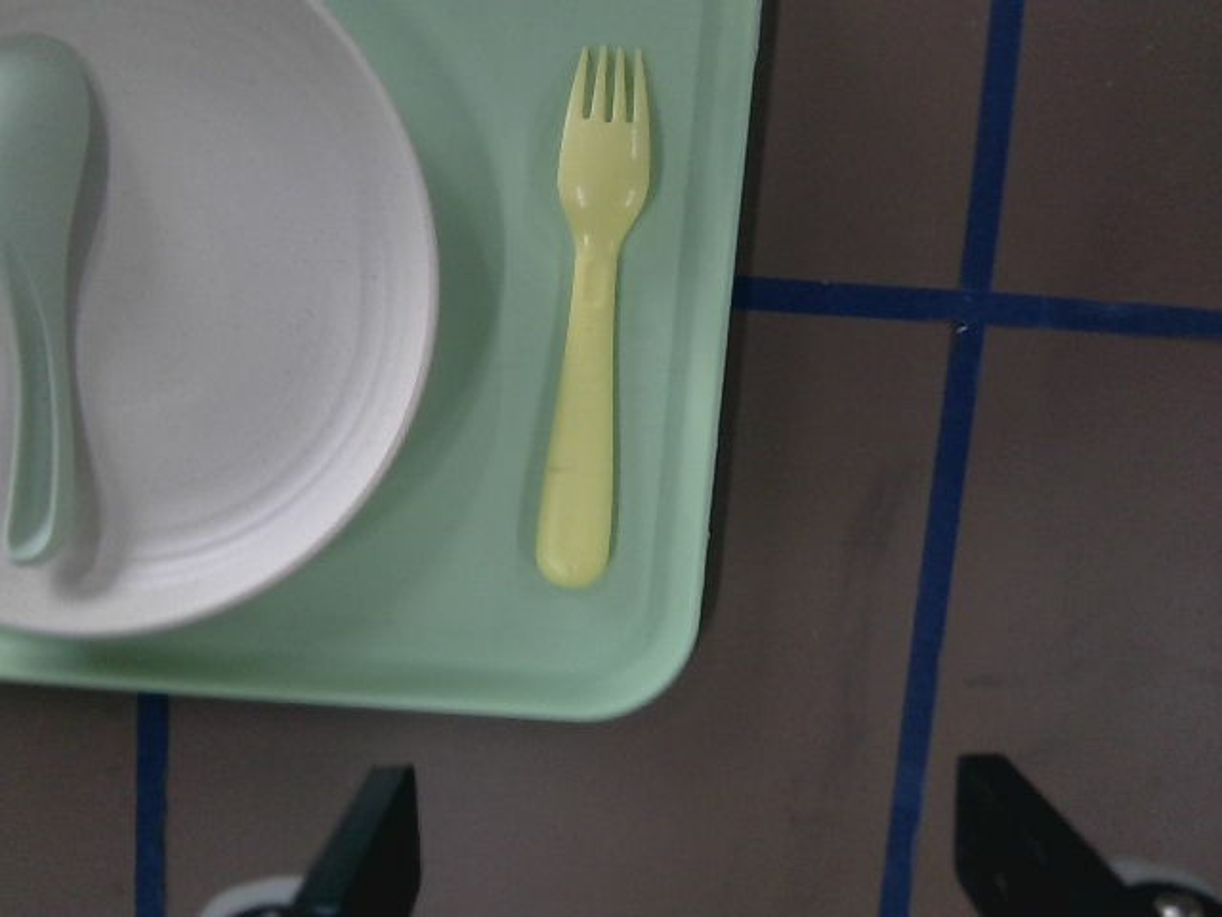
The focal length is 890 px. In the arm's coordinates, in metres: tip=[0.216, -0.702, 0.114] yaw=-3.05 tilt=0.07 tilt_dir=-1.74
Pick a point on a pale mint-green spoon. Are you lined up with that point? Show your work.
Pale mint-green spoon: at (44, 85)
Going straight down, the gripper lands at: (651, 640)
Offset right in the picture ≈ -0.167 m
Offset up in the picture ≈ 0.163 m
Picture right, in the arm's axes = (cos(yaw), sin(yaw)) = (cos(-3.05), sin(-3.05)) = (-0.996, -0.091)
Picture up, in the arm's axes = (-sin(yaw), cos(yaw)) = (0.091, -0.996)
Move = offset right · picture right + offset up · picture up = -0.167 · (-0.996, -0.091) + 0.163 · (0.091, -0.996) = (0.181, -0.147) m
Target = tip + move = (0.216, -0.702) + (0.181, -0.147) = (0.397, -0.849) m
Length of the move = √(0.181² + (-0.147)²) = 0.233 m
Lined up (within 0.02 m)? 0.233 ≥ 0.02, so no
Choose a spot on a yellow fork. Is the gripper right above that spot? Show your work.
Yellow fork: at (604, 148)
Going straight down, the gripper lands at: (651, 640)
Offset right in the picture ≈ -0.012 m
Offset up in the picture ≈ 0.145 m
Picture right, in the arm's axes = (cos(yaw), sin(yaw)) = (cos(-3.05), sin(-3.05)) = (-0.996, -0.091)
Picture up, in the arm's axes = (-sin(yaw), cos(yaw)) = (0.091, -0.996)
Move = offset right · picture right + offset up · picture up = -0.012 · (-0.996, -0.091) + 0.145 · (0.091, -0.996) = (0.025, -0.143) m
Target = tip + move = (0.216, -0.702) + (0.025, -0.143) = (0.241, -0.845) m
Length of the move = √(0.025² + (-0.143)²) = 0.145 m
Lined up (within 0.02 m)? 0.145 ≥ 0.02, so no
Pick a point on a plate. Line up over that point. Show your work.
Plate: at (256, 256)
Going straight down, the gripper lands at: (651, 640)
Offset right in the picture ≈ -0.115 m
Offset up in the picture ≈ 0.117 m
Picture right, in the arm's axes = (cos(yaw), sin(yaw)) = (cos(-3.05), sin(-3.05)) = (-0.996, -0.091)
Picture up, in the arm's axes = (-sin(yaw), cos(yaw)) = (0.091, -0.996)
Move = offset right · picture right + offset up · picture up = -0.115 · (-0.996, -0.091) + 0.117 · (0.091, -0.996) = (0.125, -0.106) m
Target = tip + move = (0.216, -0.702) + (0.125, -0.106) = (0.341, -0.808) m
Length of the move = √(0.125² + (-0.106)²) = 0.164 m
Lined up to begin with (within 0.02 m)? 0.164 ≥ 0.02, so no
